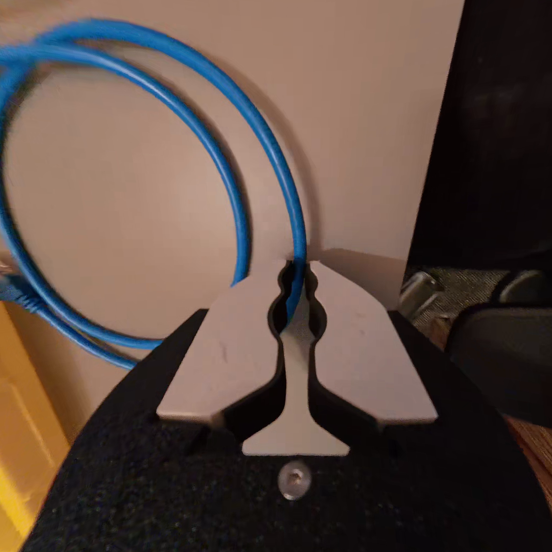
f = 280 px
| depth to point (549, 338) | 150 mm |
| point (503, 53)–point (417, 65) distance | 53 mm |
| extra camera distance point (93, 88) compared to point (359, 375) | 72 mm |
| point (503, 53) depth (from camera) | 127 mm |
| point (93, 88) to point (359, 375) straight line | 169 mm |
| point (417, 65) depth value | 113 mm |
